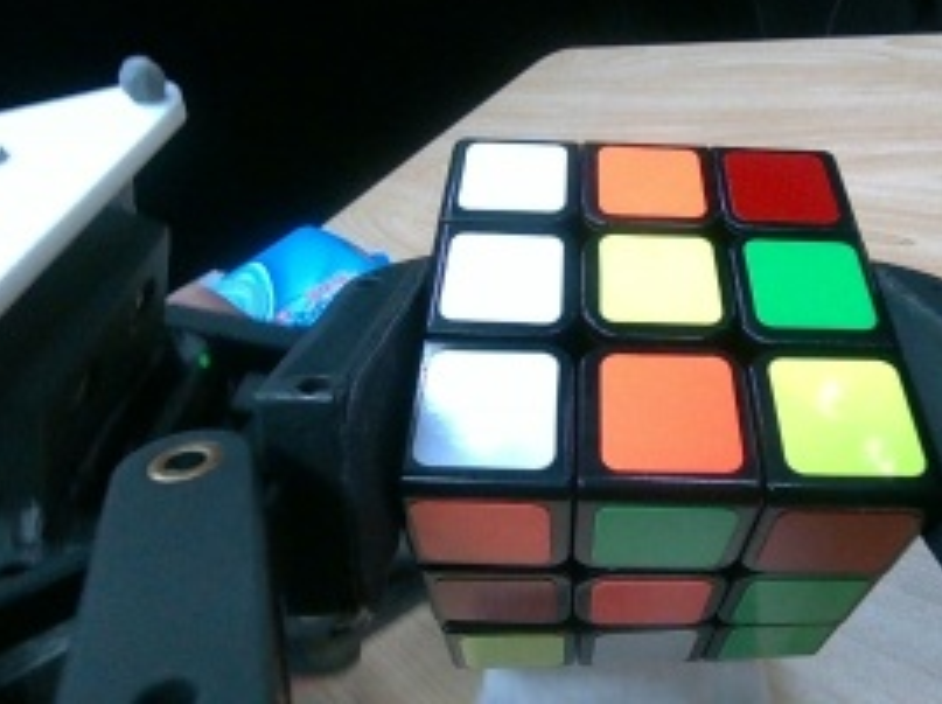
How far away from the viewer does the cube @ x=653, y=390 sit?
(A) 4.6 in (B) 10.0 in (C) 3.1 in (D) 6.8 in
C
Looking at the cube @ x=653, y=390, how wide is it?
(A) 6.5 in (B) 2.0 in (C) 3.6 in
B
